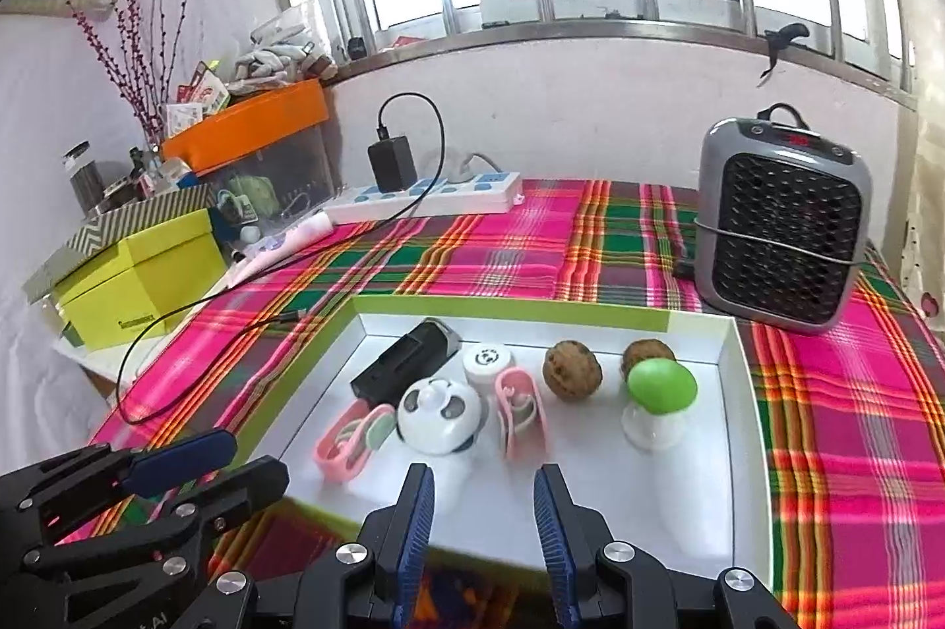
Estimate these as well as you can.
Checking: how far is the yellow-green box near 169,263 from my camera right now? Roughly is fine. about 37 cm
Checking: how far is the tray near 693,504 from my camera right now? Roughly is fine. about 16 cm
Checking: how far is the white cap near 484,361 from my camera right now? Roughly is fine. about 22 cm
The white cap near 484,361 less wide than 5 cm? yes
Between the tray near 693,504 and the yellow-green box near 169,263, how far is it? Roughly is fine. about 54 cm
